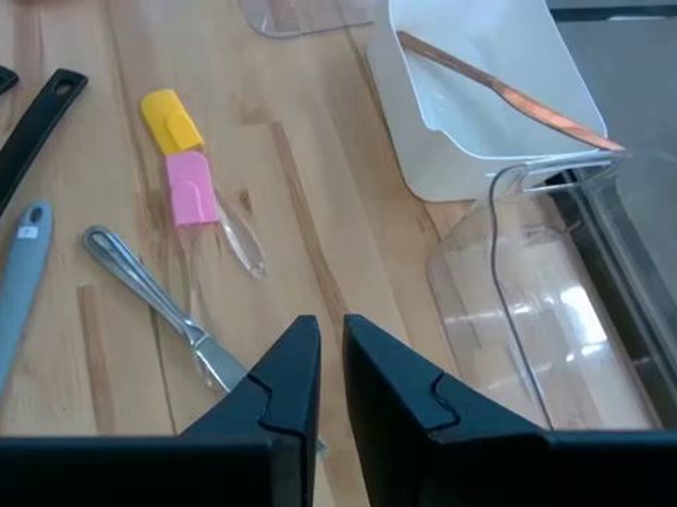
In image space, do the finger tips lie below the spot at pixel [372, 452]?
no
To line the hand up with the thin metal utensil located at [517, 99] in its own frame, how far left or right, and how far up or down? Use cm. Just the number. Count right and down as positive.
(+17.1, -4.2)
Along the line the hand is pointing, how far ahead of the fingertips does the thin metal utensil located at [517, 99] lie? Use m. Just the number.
0.307
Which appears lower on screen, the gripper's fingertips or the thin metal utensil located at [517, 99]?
the gripper's fingertips
